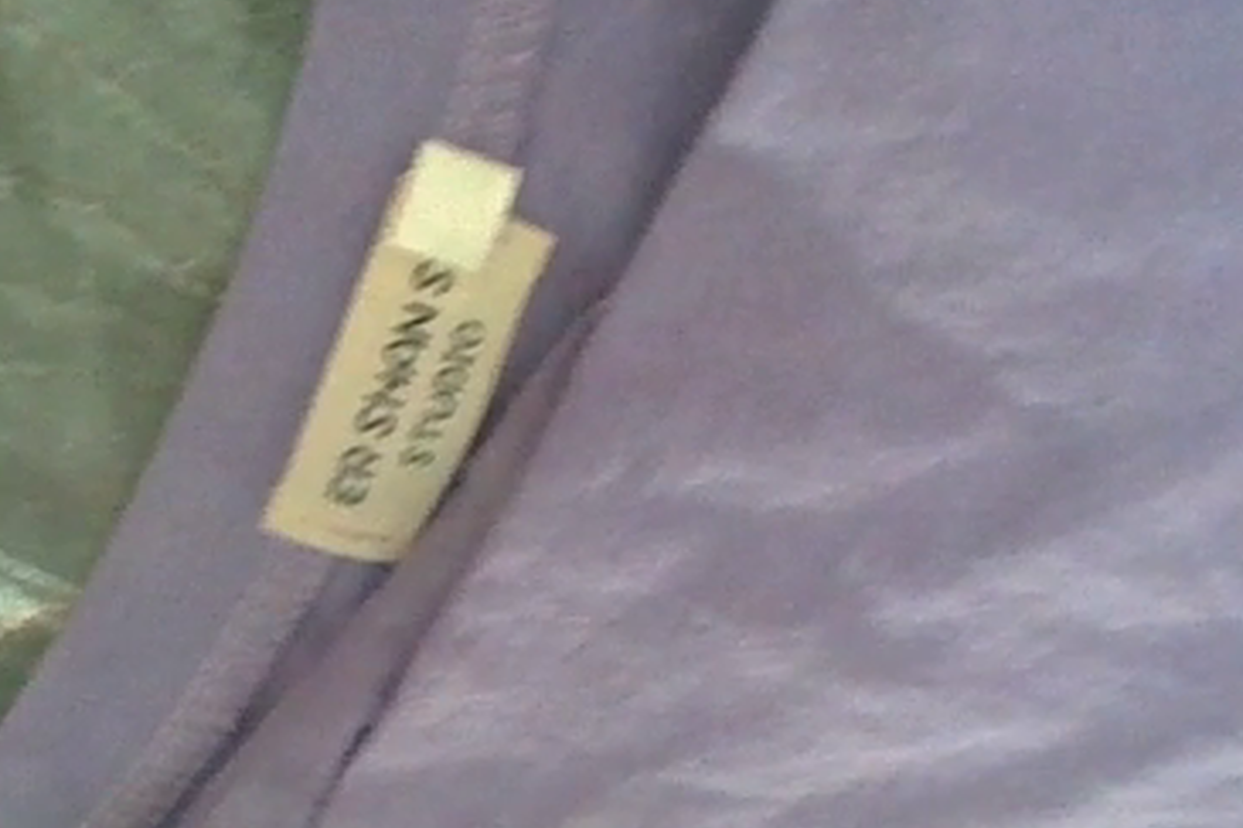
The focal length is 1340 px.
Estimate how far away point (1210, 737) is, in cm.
16.7
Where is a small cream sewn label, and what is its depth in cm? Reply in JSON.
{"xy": [406, 352], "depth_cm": 13.8}
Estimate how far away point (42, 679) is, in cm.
14.8
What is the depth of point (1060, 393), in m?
0.152
